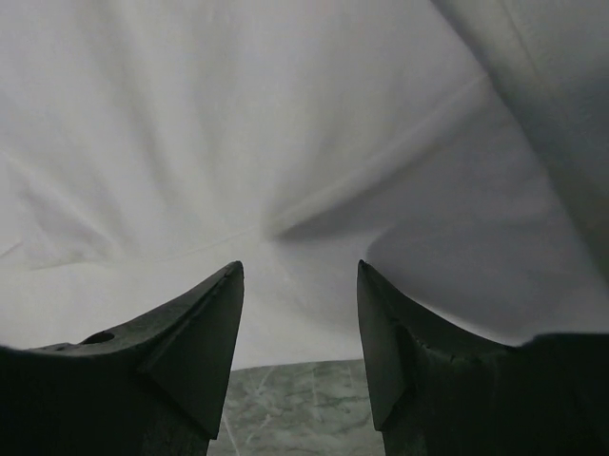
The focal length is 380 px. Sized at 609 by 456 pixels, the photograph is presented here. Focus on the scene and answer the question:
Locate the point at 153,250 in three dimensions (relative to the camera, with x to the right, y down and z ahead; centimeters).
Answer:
(-8.6, 1.3, 20.2)

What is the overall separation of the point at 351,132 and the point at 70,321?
26.2cm

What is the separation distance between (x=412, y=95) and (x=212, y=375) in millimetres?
104

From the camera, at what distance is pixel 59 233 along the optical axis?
0.750 ft

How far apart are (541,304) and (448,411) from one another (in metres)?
0.10

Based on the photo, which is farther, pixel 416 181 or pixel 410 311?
pixel 416 181

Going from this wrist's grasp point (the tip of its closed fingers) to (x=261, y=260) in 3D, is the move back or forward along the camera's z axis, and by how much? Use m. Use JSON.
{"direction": "forward", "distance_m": 0.025}

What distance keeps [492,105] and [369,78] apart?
3.8cm

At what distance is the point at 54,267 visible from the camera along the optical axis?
0.818ft

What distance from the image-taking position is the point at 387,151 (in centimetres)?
12.9

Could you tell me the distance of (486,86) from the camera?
11.0 centimetres

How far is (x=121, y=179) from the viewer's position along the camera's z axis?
187 mm

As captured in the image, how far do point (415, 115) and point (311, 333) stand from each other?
114 mm

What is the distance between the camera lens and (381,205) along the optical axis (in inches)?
5.48

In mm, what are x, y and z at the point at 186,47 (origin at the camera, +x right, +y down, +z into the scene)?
(-48, -68, 141)

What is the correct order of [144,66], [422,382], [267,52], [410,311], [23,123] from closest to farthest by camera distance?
1. [422,382]
2. [410,311]
3. [267,52]
4. [144,66]
5. [23,123]

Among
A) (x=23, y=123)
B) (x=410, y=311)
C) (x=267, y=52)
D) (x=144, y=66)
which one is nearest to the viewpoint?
(x=410, y=311)

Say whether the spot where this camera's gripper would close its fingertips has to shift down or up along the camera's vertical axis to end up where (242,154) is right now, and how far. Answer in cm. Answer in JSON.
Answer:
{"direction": "up", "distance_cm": 4.8}

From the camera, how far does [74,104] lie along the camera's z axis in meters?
0.18

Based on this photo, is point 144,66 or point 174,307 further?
point 144,66

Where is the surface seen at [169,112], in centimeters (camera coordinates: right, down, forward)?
(-6.0, -4.8, 15.8)

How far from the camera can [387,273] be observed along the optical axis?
0.15m

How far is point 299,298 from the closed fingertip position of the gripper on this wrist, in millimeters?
31

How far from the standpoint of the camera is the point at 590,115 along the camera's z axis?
0.342 ft

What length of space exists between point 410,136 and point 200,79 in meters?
0.08

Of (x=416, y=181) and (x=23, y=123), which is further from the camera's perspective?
(x=23, y=123)

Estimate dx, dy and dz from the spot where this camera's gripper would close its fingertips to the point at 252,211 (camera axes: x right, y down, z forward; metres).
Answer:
(-0.021, -0.025, 0.014)
